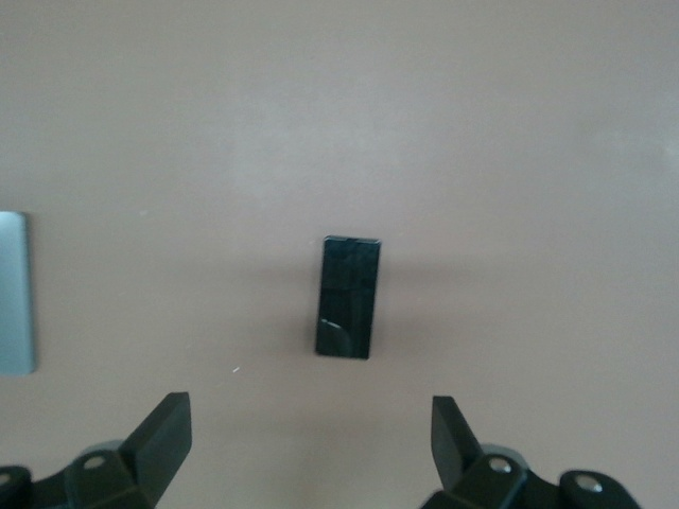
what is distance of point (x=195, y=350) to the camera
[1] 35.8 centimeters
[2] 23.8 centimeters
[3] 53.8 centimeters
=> [3]
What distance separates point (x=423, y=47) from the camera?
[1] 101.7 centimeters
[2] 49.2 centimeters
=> [2]
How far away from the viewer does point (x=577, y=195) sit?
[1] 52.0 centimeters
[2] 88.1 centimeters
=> [1]
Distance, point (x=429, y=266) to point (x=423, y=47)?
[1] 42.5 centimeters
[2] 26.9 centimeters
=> [2]
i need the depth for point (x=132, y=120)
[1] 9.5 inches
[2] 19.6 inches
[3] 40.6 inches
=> [2]
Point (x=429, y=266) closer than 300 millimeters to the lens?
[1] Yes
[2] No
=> [2]
